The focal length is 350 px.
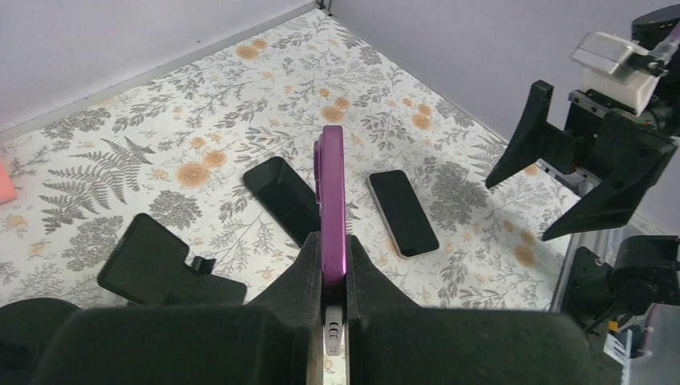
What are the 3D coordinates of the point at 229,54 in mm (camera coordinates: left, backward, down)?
(205, -627, -259)

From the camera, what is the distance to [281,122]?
57.3cm

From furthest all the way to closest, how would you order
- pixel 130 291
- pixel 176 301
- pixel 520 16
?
pixel 520 16 → pixel 176 301 → pixel 130 291

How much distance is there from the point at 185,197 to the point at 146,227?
6.39 inches

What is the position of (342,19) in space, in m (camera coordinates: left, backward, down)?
(-0.001, -0.858, -0.441)

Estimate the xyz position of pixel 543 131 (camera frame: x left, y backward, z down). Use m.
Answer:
(-0.225, -0.381, -0.072)

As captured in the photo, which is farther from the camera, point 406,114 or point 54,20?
point 406,114

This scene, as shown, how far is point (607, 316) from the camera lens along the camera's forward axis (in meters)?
0.501

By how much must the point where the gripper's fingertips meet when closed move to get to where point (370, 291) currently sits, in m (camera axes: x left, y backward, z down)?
(-0.009, 0.065, 0.005)

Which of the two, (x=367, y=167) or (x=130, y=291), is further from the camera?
(x=367, y=167)

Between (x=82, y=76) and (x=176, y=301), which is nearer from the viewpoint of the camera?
(x=176, y=301)

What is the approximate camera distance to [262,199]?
479 mm

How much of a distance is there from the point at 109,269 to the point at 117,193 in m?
0.206

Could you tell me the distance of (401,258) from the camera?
19.60 inches

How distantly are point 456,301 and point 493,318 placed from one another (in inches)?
19.45

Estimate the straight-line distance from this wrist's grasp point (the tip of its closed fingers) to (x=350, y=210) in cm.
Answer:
36.9

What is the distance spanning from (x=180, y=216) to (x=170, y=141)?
12.5cm

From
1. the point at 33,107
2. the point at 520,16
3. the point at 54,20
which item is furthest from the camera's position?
the point at 520,16

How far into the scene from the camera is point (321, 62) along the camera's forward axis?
2.259ft

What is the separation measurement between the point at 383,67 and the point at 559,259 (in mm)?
501

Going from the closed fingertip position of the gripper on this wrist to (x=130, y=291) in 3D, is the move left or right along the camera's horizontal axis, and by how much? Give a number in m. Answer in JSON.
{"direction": "left", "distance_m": 0.169}

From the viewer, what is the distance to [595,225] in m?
0.338

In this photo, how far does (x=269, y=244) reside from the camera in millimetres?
453

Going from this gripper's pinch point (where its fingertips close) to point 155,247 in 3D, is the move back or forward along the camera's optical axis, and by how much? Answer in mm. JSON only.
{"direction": "forward", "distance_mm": 156}

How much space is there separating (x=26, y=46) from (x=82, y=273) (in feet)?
0.913

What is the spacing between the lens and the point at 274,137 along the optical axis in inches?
21.74

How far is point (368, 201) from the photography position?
1.759ft
